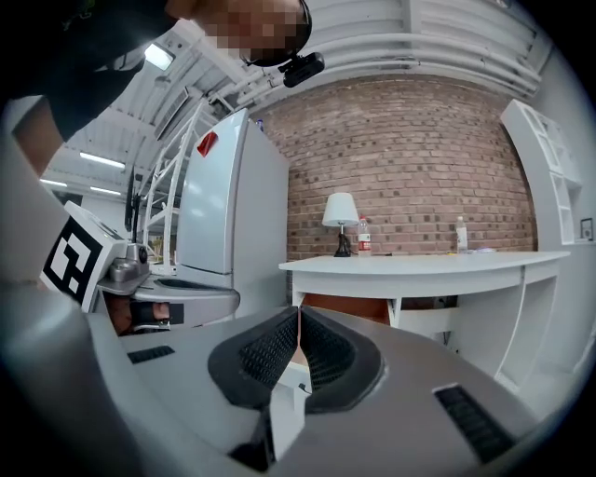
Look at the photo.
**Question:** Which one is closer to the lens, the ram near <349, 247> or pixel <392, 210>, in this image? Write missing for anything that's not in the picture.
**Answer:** missing

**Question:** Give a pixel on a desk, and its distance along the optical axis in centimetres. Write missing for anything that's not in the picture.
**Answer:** <420, 269>, 25.7 cm

